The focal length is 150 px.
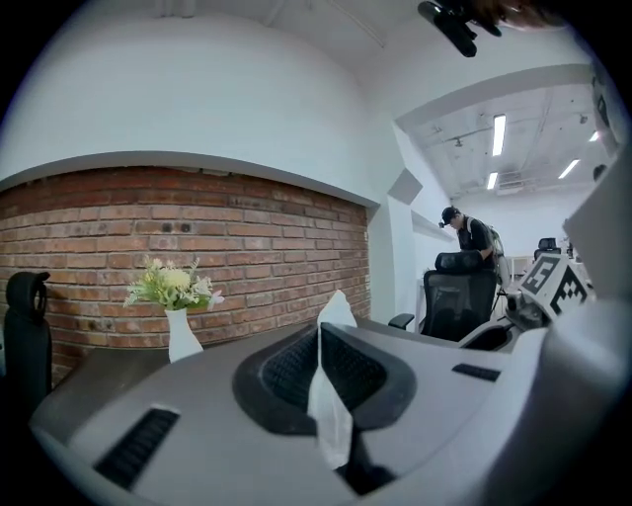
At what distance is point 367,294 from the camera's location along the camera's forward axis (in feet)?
3.436

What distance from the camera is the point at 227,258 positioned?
1.758ft

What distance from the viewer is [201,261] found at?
47.8cm

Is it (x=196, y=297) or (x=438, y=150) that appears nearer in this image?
(x=196, y=297)

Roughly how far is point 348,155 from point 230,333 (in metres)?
1.101

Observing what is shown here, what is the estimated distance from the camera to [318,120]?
67.0 centimetres

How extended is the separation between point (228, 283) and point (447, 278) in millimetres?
1342

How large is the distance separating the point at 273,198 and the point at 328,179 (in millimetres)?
285

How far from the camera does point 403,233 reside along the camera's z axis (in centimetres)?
102.4

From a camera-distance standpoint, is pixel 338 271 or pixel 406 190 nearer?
pixel 338 271

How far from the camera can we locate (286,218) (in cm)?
69.9

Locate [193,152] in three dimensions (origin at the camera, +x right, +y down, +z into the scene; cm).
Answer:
(-40.3, -33.2, 34.9)

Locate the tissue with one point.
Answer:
(333, 416)

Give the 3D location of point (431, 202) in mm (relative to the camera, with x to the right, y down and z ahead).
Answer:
(1839, -825, 1964)

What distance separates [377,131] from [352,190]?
0.636 m

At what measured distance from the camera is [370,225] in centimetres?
104.8

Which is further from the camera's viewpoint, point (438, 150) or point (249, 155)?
point (438, 150)

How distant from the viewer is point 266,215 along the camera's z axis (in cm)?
63.8
